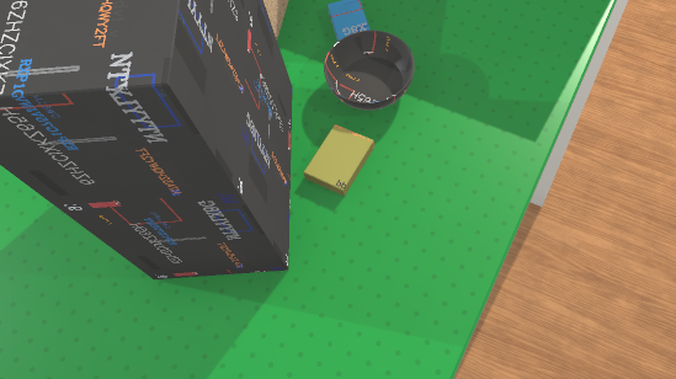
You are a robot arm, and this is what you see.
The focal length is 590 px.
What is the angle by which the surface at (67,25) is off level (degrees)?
0
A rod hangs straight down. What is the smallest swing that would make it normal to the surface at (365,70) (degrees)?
0
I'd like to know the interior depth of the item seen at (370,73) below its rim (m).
0.025
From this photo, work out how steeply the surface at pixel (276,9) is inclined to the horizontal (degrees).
90
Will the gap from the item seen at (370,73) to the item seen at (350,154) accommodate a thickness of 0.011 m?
Yes.
